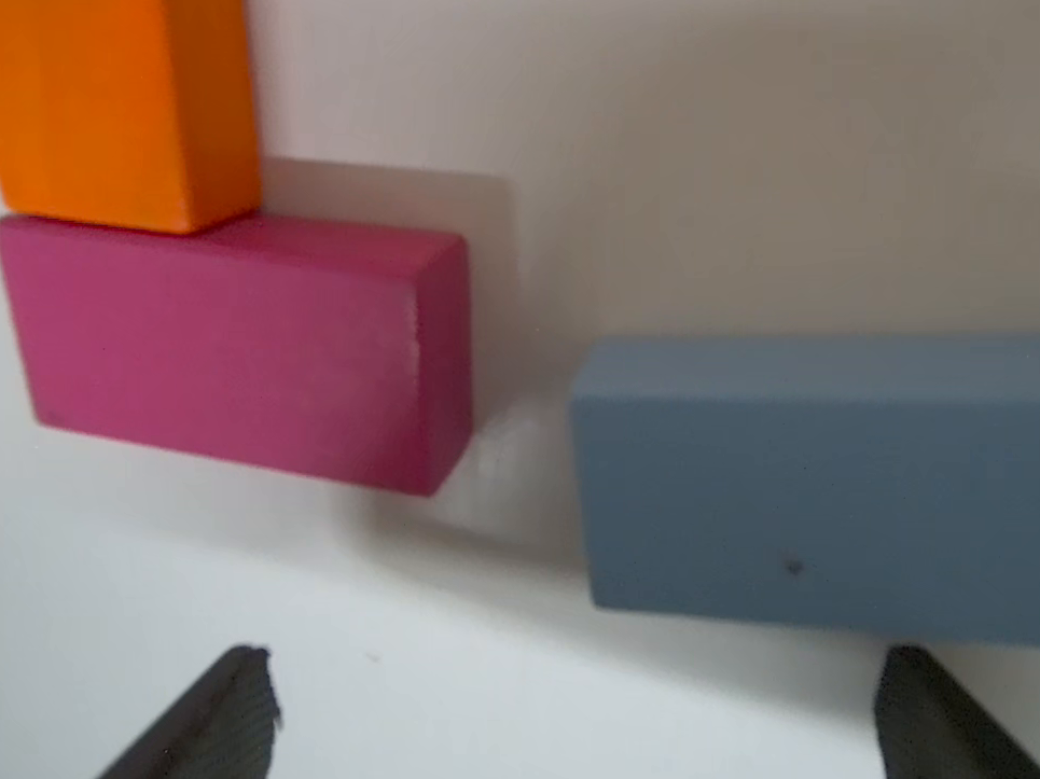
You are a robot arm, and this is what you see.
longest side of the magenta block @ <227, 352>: 0.063 m
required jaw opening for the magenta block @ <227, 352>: 0.030 m
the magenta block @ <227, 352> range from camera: 0.092 m
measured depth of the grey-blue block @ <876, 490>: 0.076 m
